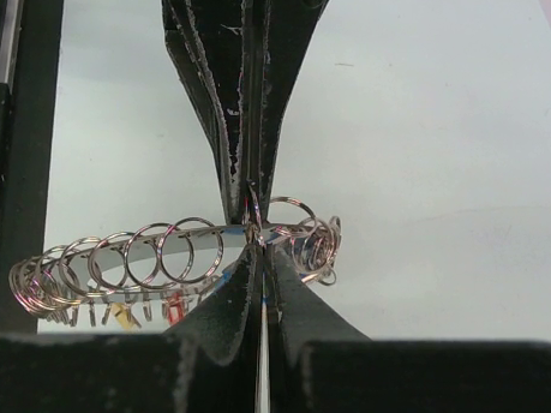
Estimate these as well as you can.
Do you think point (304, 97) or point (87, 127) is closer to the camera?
point (87, 127)
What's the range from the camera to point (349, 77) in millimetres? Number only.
560
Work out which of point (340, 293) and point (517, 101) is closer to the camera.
point (340, 293)
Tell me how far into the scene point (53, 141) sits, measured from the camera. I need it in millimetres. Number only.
418
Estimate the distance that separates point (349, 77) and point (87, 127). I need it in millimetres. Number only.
304
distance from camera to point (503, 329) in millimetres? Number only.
491
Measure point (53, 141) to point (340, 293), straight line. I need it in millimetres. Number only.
299
